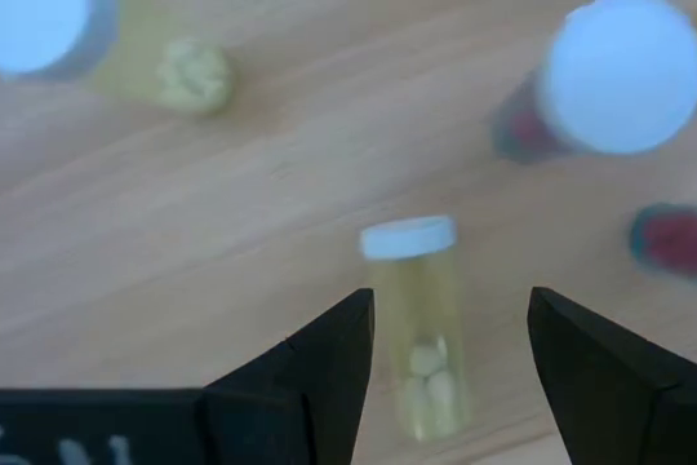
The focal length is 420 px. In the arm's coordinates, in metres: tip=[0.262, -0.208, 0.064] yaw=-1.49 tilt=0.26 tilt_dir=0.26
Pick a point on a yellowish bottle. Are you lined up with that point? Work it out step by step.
Yellowish bottle: pixel (422, 324)
Going straight down, the gripper lands at: (447, 272)
Gap right in the image ≈ -0.009 m
Gap up in the image ≈ -0.014 m
Image right, in the arm's axes = (cos(yaw), sin(yaw)) = (cos(-1.49), sin(-1.49)) = (0.081, -0.997)
Image up, in the arm's axes = (-sin(yaw), cos(yaw)) = (0.997, 0.081)
Move = gap right × image right + gap up × image up = -0.009 × (0.081, -0.997) + (-0.014) × (0.997, 0.081) = (-0.015, 0.008) m
Goal = tip + move = (0.262, -0.208) + (-0.015, 0.008) = (0.247, -0.200) m
Distance to move = √((-0.015)² + 0.008²) = 0.017 m
Lined up (within 0.02 m)? 0.017 < 0.02, so yes
